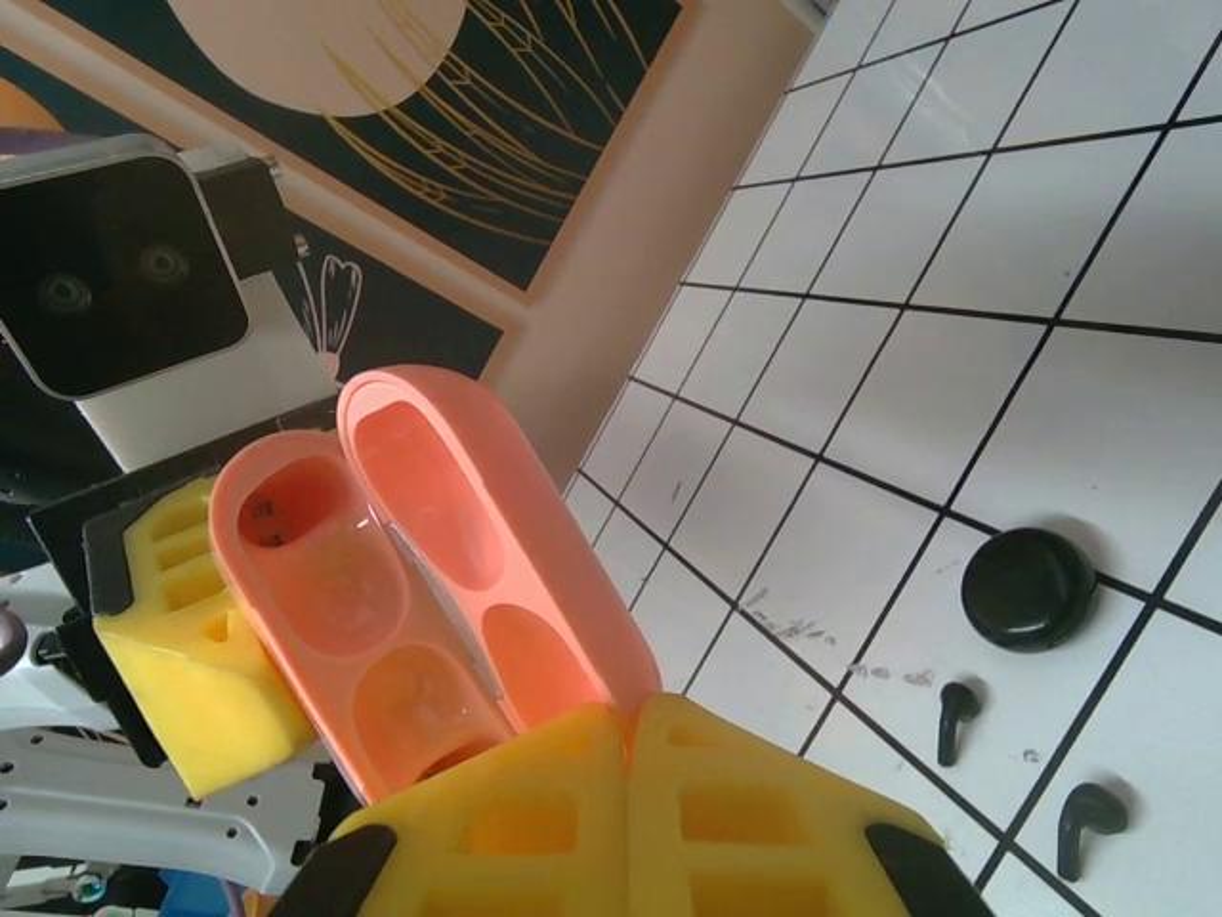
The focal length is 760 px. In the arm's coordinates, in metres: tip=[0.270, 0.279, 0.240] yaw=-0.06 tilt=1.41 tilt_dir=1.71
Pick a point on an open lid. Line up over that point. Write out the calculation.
Open lid: at (487, 518)
Going straight down, the gripper lands at: (627, 745)
Error right in the image ≈ 0.008 m, after correcting for the viewing angle (in raw pixels, the point is left of the landing spot)
Error up in the image ≈ 0.017 m
Image right, in the arm's axes = (cos(yaw), sin(yaw)) = (cos(-0.06), sin(-0.06)) = (0.998, -0.060)
Image up, in the arm's axes = (-sin(yaw), cos(yaw)) = (0.060, 0.998)
Move = error right × image right + error up × image up = 0.008 × (0.998, -0.060) + 0.017 × (0.060, 0.998) = (0.009, 0.016) m
Goal = tip + move = (0.270, 0.279) + (0.009, 0.016) = (0.279, 0.295) m
Length of the move = √(0.009² + 0.016²) = 0.018 m
Lined up before the move (within 0.02 m)? 0.018 < 0.02, so yes
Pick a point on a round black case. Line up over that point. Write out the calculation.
Round black case: at (1032, 591)
Going straight down, the gripper lands at: (627, 745)
Error right in the image ≈ -0.013 m, after correcting for the viewing angle (in raw pixels, the point is right of the landing spot)
Error up in the image ≈ 0.133 m
Image right, in the arm's axes = (cos(yaw), sin(yaw)) = (cos(-0.06), sin(-0.06)) = (0.998, -0.060)
Image up, in the arm's axes = (-sin(yaw), cos(yaw)) = (0.060, 0.998)
Move = error right × image right + error up × image up = -0.013 × (0.998, -0.060) + 0.133 × (0.060, 0.998) = (-0.005, 0.134) m
Goal = tip + move = (0.270, 0.279) + (-0.005, 0.134) = (0.265, 0.413) m
Length of the move = √((-0.005)² + 0.134²) = 0.134 m
Lined up before the move (within 0.02 m)? 0.134 ≥ 0.02, so no
